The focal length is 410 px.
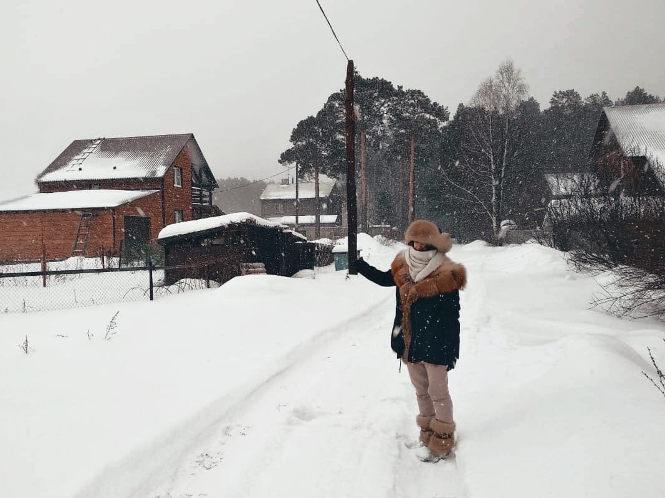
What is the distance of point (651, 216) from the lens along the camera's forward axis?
25.0 feet

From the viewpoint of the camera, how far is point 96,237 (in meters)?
22.7

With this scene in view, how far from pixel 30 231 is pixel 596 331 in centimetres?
2714

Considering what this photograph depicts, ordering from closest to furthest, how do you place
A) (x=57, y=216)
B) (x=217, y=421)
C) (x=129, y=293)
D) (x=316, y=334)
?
(x=217, y=421) → (x=316, y=334) → (x=129, y=293) → (x=57, y=216)

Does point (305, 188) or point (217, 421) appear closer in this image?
point (217, 421)

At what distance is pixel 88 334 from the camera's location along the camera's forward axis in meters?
5.73

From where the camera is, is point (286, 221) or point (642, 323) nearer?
point (642, 323)

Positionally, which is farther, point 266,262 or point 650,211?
point 266,262

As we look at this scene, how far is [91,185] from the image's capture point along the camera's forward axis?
2795 centimetres

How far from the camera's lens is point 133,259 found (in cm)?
2082

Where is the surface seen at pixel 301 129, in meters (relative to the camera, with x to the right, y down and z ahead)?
(-3.07, -12.03, 41.21)

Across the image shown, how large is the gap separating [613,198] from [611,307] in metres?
4.46

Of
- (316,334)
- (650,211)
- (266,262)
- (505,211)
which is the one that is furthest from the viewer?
(505,211)

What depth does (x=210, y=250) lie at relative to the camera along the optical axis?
1337 centimetres

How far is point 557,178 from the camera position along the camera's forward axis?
1788 centimetres

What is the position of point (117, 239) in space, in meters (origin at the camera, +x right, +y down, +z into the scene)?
(-12.15, -0.51, 22.97)

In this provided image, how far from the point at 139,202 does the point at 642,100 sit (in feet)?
206

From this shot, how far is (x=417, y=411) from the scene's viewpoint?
3913 millimetres

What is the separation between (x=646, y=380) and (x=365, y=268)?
8.43 ft

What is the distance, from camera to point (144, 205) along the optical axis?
25088 mm

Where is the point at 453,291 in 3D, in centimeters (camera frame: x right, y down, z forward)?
(93, 33, 315)

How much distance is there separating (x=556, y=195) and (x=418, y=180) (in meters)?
44.8

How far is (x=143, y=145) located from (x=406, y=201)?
34846mm
